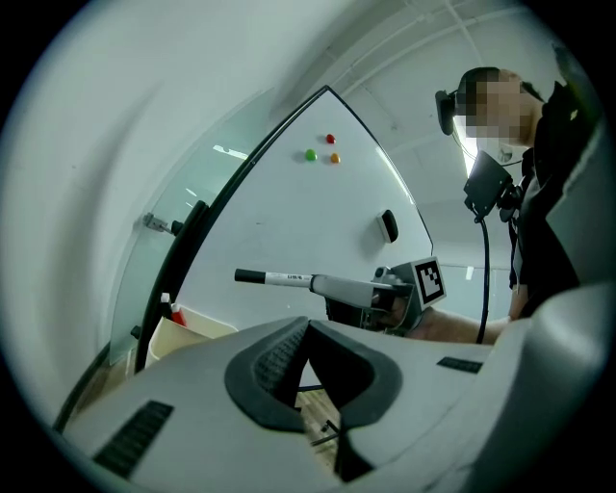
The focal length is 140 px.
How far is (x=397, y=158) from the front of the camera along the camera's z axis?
226.7 cm

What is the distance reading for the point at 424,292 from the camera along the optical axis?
0.151m

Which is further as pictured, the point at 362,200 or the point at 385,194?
the point at 385,194

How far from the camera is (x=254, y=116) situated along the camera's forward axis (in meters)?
1.035

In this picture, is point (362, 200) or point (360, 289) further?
point (362, 200)

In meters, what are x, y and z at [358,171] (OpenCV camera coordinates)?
(0.157, -0.230, 0.412)

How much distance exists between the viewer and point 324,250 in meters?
0.337

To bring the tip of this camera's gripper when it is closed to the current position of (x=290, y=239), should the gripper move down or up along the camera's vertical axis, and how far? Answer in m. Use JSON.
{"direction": "up", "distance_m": 0.066}

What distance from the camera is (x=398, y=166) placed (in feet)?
7.850

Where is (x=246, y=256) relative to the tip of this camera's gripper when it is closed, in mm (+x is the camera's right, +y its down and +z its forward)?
(-116, -34, 135)

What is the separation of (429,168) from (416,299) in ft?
10.672

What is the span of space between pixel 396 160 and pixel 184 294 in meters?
3.327

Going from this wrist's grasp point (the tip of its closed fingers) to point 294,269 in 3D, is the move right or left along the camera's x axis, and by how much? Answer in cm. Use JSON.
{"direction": "left", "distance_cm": 3.7}

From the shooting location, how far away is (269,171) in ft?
0.872

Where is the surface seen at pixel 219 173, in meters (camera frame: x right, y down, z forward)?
(-0.762, -0.620, 1.069)

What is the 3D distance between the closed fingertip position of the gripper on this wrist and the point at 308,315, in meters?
0.227

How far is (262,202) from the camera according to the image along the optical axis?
0.260 metres

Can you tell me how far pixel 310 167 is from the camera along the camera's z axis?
0.317 metres

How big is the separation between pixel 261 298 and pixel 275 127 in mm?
363

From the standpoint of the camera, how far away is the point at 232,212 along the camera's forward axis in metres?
0.232

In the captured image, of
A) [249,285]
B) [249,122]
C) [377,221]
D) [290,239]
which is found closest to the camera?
[249,285]

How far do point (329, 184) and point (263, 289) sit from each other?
11.31 inches

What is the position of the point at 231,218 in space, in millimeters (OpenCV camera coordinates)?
(-132, -47, 231)

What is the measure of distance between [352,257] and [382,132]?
2743mm

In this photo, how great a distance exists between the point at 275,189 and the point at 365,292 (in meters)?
0.240

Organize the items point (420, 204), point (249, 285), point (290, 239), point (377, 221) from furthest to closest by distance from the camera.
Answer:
point (420, 204) > point (377, 221) > point (290, 239) > point (249, 285)

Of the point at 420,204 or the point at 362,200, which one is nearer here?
the point at 362,200
